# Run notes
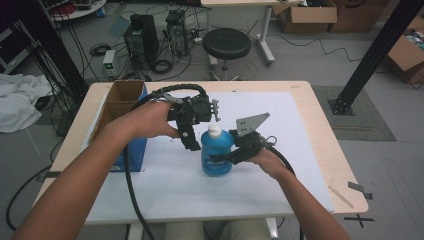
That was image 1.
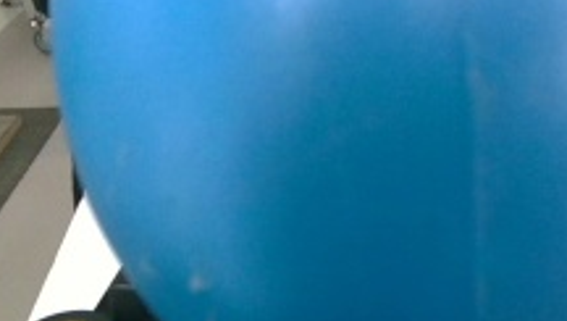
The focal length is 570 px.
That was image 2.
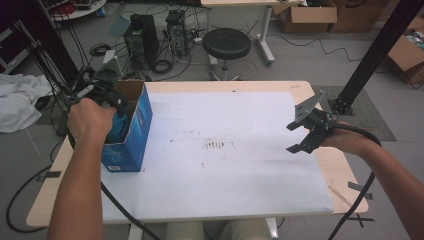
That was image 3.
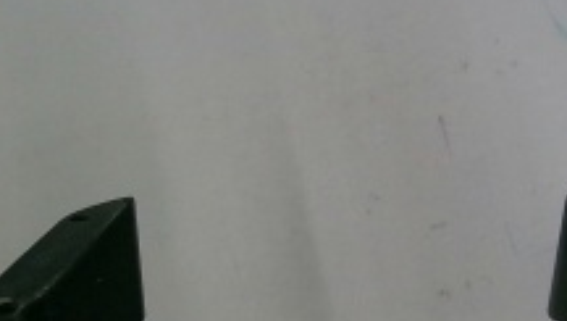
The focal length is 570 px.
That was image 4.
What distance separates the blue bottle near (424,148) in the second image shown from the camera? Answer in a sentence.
The distance from the camera to the blue bottle near (424,148) in the second image shown is 0.041 m.

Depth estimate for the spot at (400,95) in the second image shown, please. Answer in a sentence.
The distance from the camera to the spot at (400,95) in the second image shown comes out to 0.040 m.

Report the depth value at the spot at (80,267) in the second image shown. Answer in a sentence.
Along the camera's viewing axis, the spot at (80,267) in the second image shown is 0.277 m out.

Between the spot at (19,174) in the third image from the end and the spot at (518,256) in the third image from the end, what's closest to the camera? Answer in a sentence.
Of the spot at (19,174) in the third image from the end and the spot at (518,256) in the third image from the end, nearest the camera position is the spot at (518,256) in the third image from the end.

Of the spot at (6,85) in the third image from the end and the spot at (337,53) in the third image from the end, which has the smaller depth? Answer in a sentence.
Between the spot at (337,53) in the third image from the end and the spot at (6,85) in the third image from the end, the nearer to the camera turns out to be the spot at (337,53) in the third image from the end.

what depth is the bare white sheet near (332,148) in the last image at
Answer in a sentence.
Judging by eye, the bare white sheet near (332,148) in the last image is 0.236 m from the camera.

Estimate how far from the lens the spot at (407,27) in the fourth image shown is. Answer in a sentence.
The camera is separated from the spot at (407,27) in the fourth image shown by 0.251 m.

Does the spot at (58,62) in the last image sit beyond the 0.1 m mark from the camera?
Yes.

